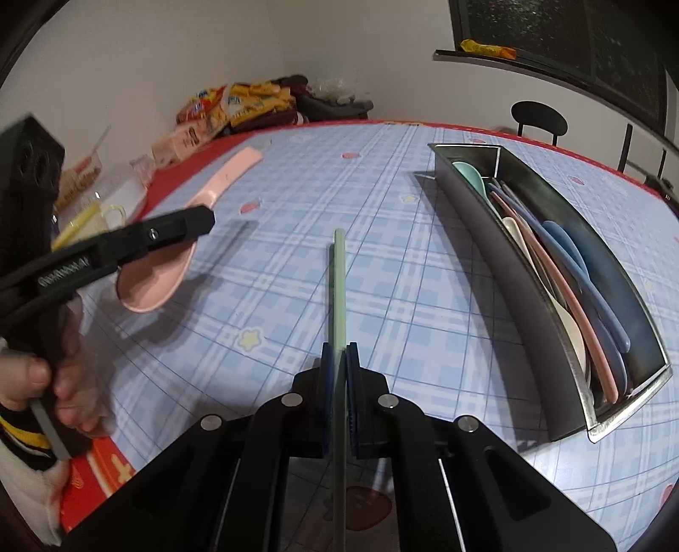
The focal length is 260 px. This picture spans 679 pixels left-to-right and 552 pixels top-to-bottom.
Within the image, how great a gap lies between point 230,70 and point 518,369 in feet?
4.01

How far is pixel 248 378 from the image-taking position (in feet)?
0.46

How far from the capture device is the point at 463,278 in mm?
166

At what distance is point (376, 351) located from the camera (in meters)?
0.14

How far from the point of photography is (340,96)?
0.84m

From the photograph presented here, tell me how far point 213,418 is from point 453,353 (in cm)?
12.2

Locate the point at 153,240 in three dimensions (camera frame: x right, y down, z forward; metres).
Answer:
(-0.095, -0.021, 0.108)

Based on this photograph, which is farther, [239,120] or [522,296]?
[239,120]

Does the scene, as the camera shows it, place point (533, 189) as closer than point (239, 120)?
Yes

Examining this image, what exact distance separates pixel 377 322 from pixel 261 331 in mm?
74

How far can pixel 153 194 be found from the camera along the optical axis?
0.43m

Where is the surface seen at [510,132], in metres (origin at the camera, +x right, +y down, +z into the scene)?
(0.793, -0.690, 0.857)

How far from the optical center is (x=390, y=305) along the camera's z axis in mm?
161

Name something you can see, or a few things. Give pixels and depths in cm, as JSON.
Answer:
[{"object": "thin green stick", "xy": [340, 289], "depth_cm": 16.1}, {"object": "long metal tray", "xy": [531, 323], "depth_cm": 11.2}]

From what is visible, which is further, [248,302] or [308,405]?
[248,302]

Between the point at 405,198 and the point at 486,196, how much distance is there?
81 mm

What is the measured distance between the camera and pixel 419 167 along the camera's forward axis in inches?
11.40

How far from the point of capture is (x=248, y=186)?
0.32 metres
